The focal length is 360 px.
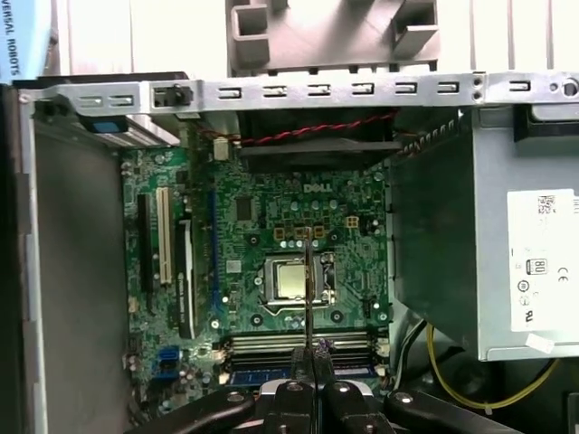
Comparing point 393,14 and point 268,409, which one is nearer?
point 268,409

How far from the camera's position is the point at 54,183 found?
0.24 metres

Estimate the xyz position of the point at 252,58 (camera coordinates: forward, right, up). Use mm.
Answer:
(330, -33, 151)

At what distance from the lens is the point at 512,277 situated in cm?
19.6

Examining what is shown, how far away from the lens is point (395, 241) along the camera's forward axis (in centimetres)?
33.7

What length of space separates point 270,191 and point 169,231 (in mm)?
99

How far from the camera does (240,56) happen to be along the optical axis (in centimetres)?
32.7

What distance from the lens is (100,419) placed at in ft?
0.93

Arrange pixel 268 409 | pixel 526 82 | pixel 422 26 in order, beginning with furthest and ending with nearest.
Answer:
pixel 422 26, pixel 526 82, pixel 268 409

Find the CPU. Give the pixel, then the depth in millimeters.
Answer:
[291, 283], 331 millimeters

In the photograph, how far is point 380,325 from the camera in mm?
339

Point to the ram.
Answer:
(308, 289)

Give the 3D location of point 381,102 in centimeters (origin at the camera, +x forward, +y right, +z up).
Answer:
(17.9, 4.7, 6.0)

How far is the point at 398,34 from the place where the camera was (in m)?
0.33

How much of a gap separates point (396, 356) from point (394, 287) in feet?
0.22

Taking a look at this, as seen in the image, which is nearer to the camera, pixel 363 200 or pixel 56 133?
pixel 56 133

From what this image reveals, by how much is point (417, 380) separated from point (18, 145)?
370 millimetres

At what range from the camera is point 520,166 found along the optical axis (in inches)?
7.68

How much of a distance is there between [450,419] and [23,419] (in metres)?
0.20
